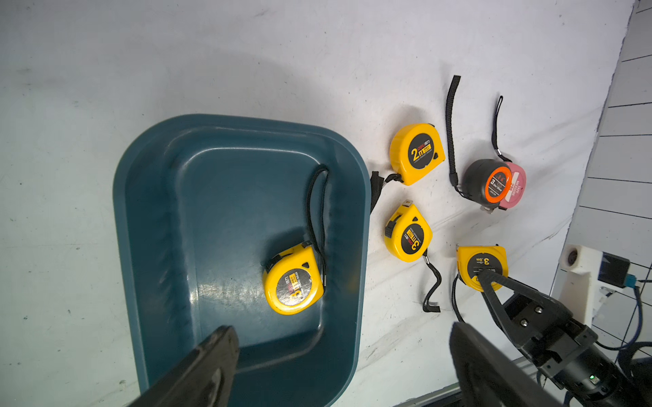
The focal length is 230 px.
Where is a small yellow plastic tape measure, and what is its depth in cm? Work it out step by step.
Position in the image: (415, 149)
Edges: (392, 168), (438, 133)
Span in pixels = sqrt((438 - 392)^2 + (168 - 133)^2) = 58 px
True span: about 6.0 cm
Distance = focal length * true span / span in pixels = 230 * 6.0 / 58 = 23.8 cm
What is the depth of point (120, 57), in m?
0.16
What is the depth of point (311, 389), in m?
0.23
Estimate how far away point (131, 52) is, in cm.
16.1
